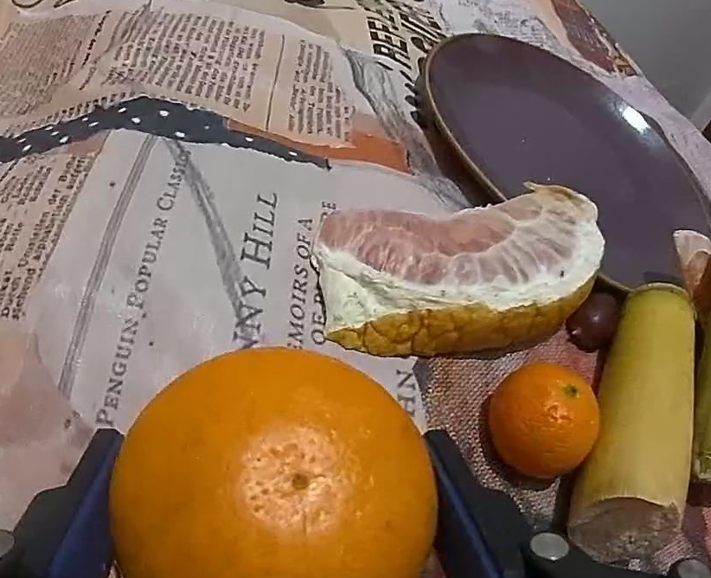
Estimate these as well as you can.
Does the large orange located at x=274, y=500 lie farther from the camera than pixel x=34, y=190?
No.
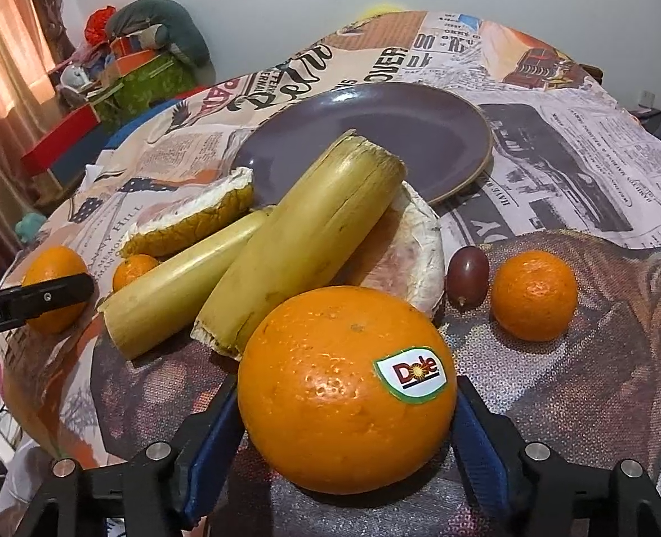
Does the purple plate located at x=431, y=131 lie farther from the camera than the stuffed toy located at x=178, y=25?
No.
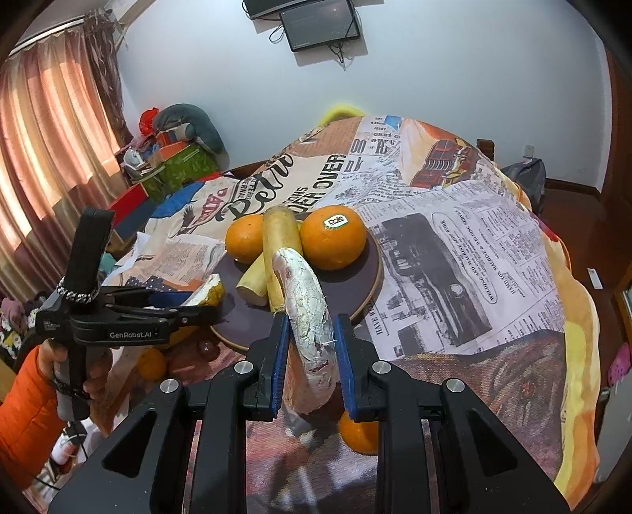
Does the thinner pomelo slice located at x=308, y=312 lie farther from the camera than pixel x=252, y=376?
Yes.
